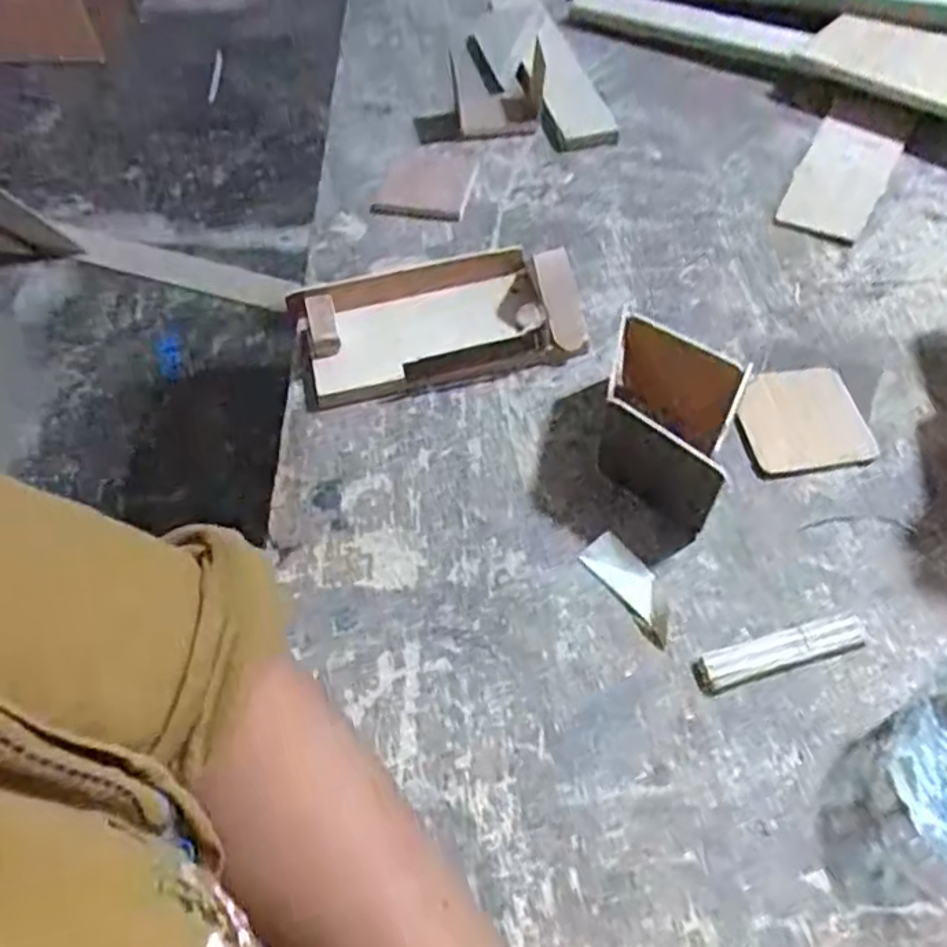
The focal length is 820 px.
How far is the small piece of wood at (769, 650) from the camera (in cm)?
39.3
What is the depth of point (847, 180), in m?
0.607
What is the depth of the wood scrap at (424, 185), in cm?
61.7
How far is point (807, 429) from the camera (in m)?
0.464
